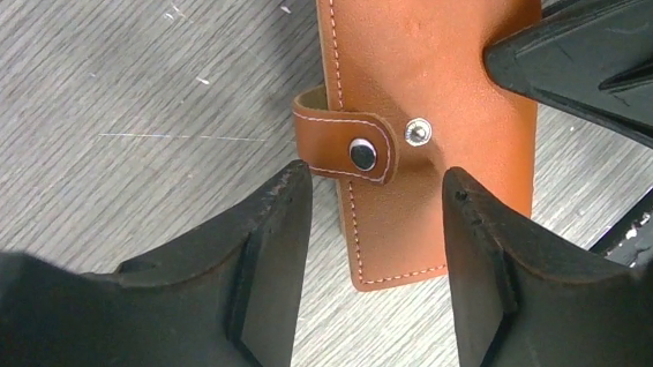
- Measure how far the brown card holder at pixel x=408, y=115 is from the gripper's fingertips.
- Roughly 0.020 m
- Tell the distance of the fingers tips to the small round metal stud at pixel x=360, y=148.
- Roughly 0.013 m
